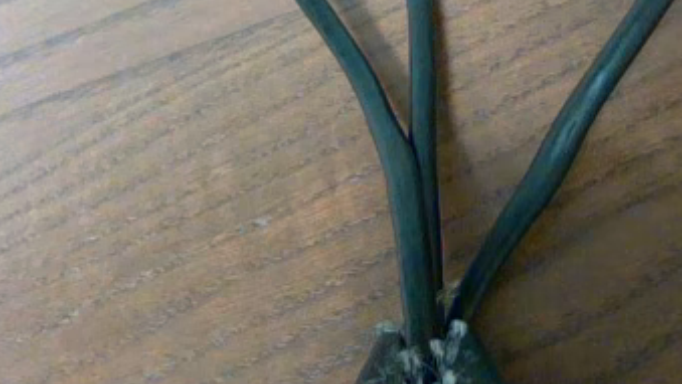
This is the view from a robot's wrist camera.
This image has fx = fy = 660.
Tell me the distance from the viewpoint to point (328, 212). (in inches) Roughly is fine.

Its depth is about 5 in.

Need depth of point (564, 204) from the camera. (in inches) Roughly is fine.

4 in or so.

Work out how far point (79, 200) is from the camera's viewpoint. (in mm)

Depth: 143 mm.

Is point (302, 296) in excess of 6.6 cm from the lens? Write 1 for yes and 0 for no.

1

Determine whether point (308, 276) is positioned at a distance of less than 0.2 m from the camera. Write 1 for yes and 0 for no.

1

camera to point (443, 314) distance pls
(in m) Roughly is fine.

0.10 m, roughly.

